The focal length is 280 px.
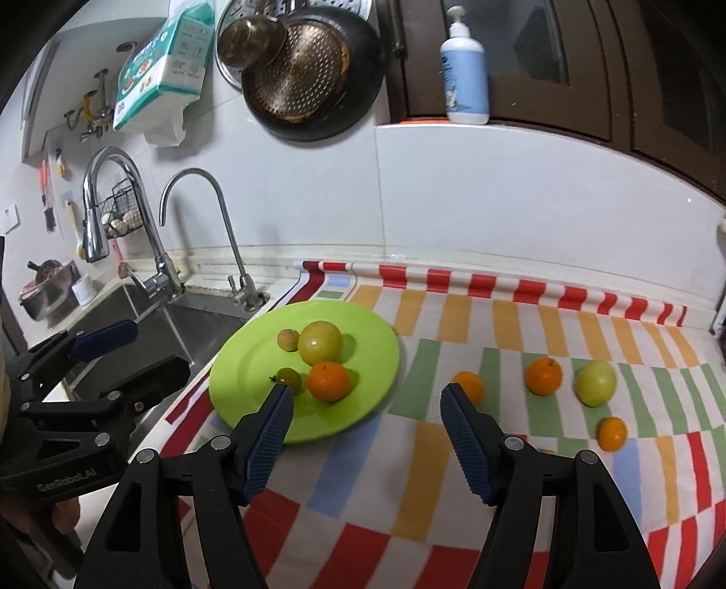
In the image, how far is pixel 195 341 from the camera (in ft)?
1.34

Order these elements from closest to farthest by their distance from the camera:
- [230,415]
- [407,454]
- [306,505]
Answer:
1. [306,505]
2. [407,454]
3. [230,415]

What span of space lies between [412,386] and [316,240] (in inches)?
11.96

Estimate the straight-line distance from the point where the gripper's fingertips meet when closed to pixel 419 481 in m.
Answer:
0.12

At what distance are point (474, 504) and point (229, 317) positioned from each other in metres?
0.46

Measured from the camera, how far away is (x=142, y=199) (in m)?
0.41

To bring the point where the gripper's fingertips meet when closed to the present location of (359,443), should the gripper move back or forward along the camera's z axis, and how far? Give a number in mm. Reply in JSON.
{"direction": "forward", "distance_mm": 98}

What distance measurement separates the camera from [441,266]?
0.40 m

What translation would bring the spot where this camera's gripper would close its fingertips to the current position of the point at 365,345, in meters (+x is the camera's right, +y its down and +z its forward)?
(-0.002, 0.002, 0.191)

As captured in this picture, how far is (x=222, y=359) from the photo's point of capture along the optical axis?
1.007ft

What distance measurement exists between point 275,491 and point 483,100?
490mm

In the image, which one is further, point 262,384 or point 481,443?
point 262,384

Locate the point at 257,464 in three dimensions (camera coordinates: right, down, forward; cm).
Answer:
(-3.4, 4.7, 7.2)

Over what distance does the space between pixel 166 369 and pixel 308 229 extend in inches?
15.23

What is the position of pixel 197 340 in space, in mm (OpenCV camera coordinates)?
(-288, 48, 411)

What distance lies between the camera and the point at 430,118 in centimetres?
33.9

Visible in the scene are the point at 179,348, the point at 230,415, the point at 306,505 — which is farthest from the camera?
the point at 179,348

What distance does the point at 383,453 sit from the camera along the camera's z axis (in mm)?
217

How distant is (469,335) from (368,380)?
0.472 feet

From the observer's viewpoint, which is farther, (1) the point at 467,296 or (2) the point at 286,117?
(1) the point at 467,296

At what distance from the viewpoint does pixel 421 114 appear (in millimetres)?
345

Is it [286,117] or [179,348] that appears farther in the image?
[179,348]

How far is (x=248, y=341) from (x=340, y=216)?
235 mm

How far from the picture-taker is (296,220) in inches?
17.78

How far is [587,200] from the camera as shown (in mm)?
271

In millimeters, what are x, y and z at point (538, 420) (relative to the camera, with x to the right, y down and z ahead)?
(164, 104, 217)

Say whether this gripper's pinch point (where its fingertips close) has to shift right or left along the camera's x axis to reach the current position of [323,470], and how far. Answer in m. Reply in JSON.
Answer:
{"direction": "left", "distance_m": 0.038}
